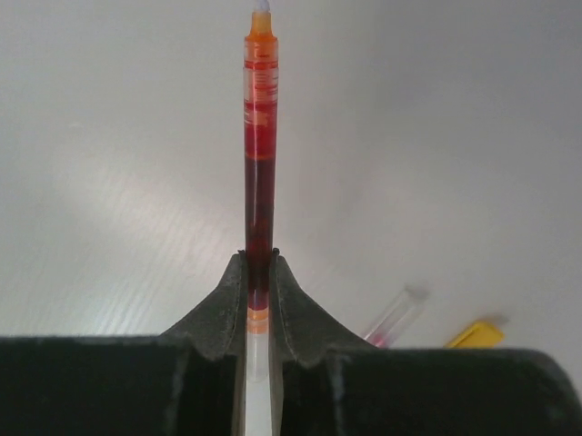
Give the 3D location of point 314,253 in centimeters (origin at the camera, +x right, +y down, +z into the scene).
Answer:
(1.2, 2.0, 21.9)

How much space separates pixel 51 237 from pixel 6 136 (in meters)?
0.061

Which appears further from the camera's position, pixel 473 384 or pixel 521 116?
pixel 521 116

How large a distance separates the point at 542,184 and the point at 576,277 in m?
0.059

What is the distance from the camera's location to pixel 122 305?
24.0cm

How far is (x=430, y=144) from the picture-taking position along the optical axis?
0.193 m

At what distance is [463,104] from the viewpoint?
186 millimetres

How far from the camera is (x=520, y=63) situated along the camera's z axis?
17.8 cm

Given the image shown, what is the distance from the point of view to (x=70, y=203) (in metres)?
0.213

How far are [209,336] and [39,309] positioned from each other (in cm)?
23.0

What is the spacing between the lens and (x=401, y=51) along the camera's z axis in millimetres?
177

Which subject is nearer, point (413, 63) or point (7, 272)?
point (413, 63)

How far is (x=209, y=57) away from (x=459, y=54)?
112mm

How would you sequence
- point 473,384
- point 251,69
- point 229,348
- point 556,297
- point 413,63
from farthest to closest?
point 556,297, point 413,63, point 251,69, point 229,348, point 473,384

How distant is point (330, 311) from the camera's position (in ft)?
0.767

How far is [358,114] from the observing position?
18.9cm

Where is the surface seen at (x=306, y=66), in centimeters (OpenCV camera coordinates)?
(0.7, -7.0, 18.1)

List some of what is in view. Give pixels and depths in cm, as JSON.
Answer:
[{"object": "orange-tipped pen", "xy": [260, 136], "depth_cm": 11.4}]
